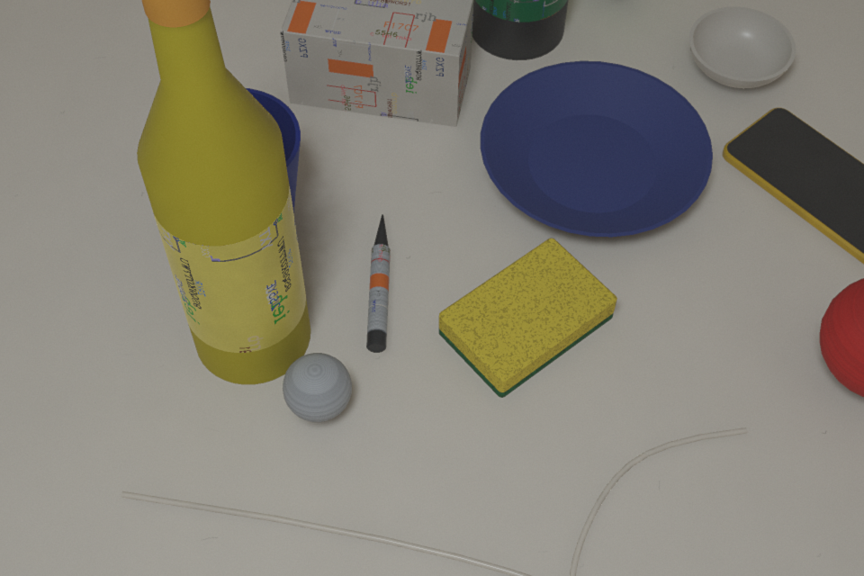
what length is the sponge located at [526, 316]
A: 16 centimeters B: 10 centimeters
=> B
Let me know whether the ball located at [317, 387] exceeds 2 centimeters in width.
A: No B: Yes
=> B
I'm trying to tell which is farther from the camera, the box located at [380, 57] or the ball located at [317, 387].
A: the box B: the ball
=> A
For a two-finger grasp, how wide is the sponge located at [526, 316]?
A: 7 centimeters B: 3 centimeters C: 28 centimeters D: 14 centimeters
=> A
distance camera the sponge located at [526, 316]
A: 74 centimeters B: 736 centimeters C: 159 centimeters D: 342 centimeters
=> A
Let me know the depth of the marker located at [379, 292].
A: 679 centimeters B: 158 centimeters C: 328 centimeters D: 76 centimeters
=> D
